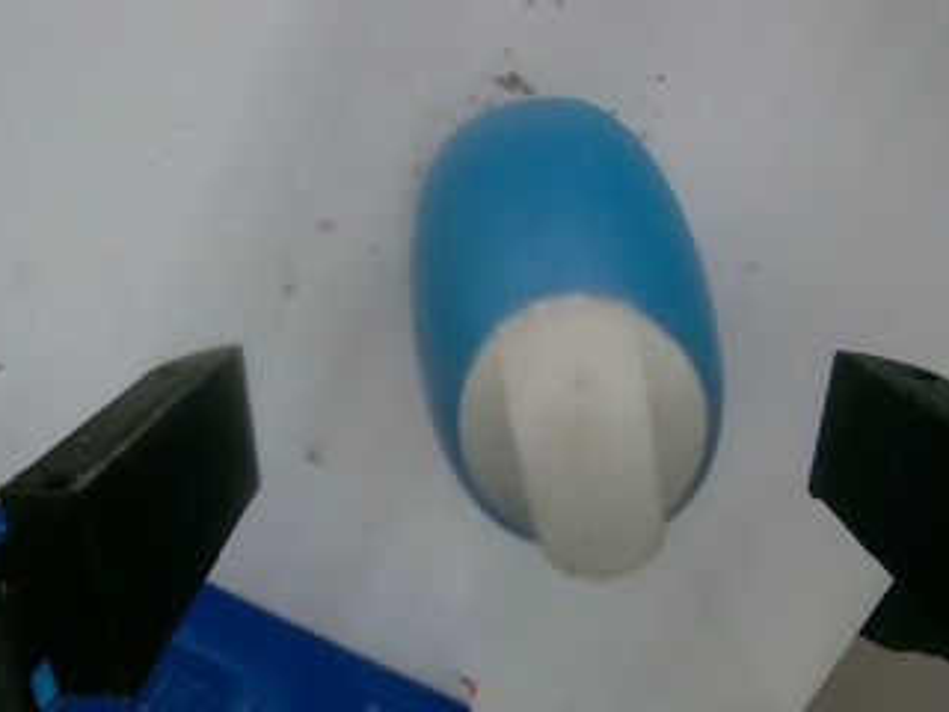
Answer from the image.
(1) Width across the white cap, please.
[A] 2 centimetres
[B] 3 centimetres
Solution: B
